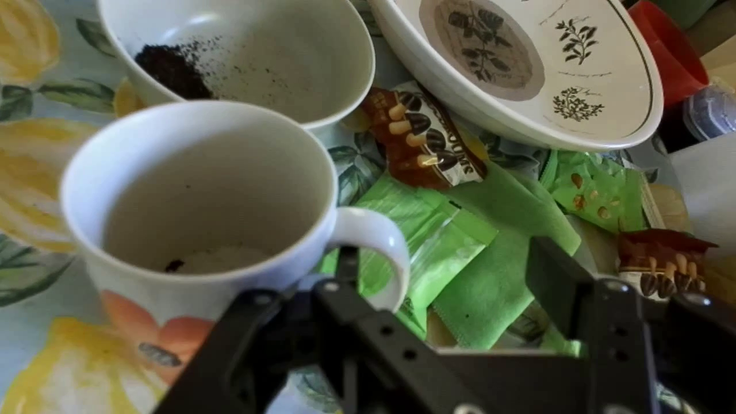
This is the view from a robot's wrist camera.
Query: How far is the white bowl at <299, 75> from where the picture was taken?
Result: 29.4 centimeters
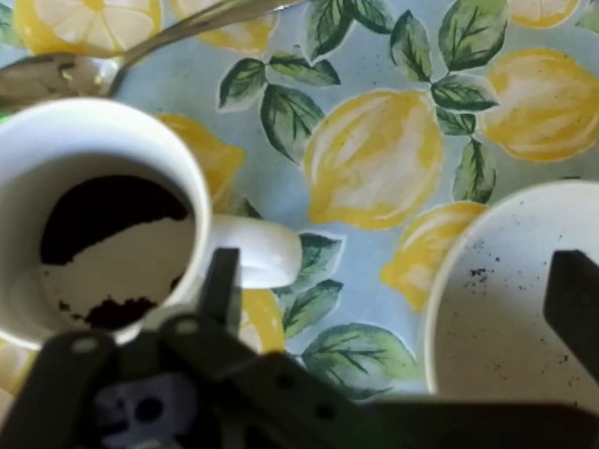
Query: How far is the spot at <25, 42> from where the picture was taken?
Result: 29.1 centimeters
